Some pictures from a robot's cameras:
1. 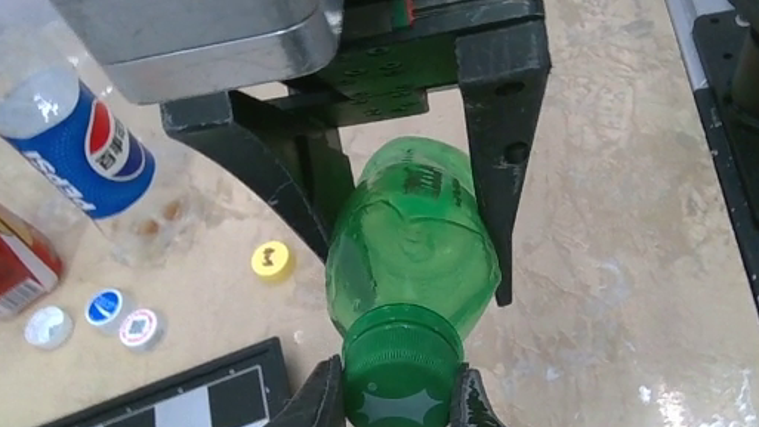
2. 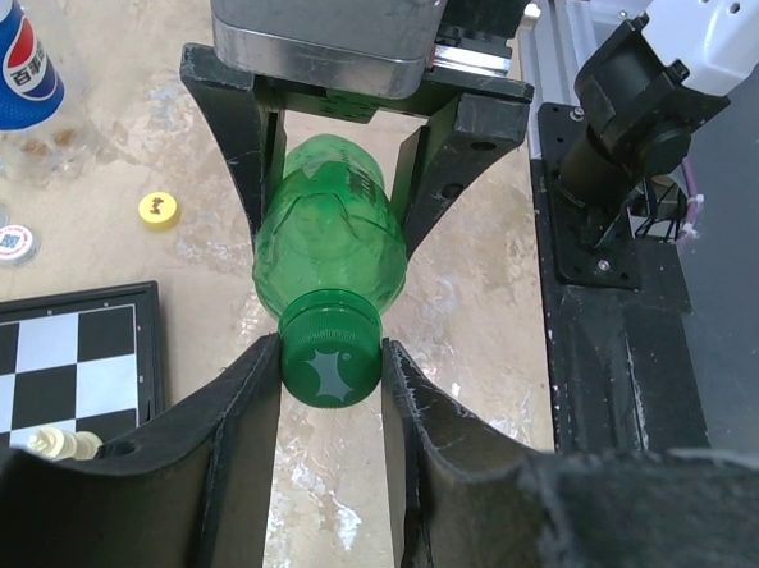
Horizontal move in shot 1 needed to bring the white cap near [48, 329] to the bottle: right.
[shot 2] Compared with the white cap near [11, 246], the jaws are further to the right in the image.
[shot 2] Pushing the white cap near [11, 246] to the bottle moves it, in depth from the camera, closer
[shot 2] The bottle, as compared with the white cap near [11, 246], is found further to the right in the image.
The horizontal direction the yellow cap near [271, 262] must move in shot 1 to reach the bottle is right.
